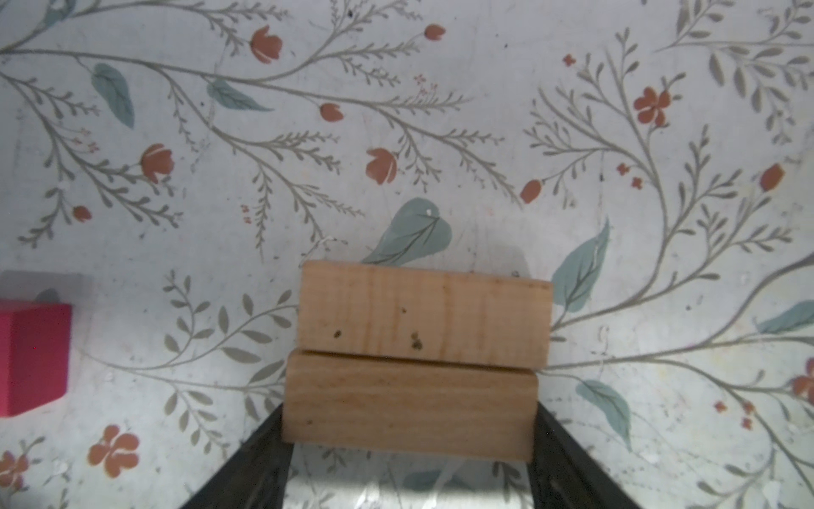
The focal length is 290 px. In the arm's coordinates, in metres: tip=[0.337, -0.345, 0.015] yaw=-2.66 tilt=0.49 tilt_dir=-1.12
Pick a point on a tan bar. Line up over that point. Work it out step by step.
Tan bar: pixel (410, 406)
Spot straight below the gripper: (405, 420)
Offset right in the picture ≈ 0.001 m
Offset up in the picture ≈ 0.008 m
Picture right, in the arm's axes = (cos(yaw), sin(yaw)) = (cos(-2.66), sin(-2.66)) = (-0.886, -0.463)
Picture up, in the arm's axes = (-sin(yaw), cos(yaw)) = (0.463, -0.886)
Move = offset right * picture right + offset up * picture up = 0.001 * (-0.886, -0.463) + 0.008 * (0.463, -0.886) = (0.003, -0.008) m
New position = tip + move = (0.337, -0.345) + (0.003, -0.008) = (0.340, -0.353) m
Distance to move = sqrt(0.003^2 + (-0.008)^2) = 0.009 m
Already lined up (within 0.02 m)? 0.009 < 0.02, so yes
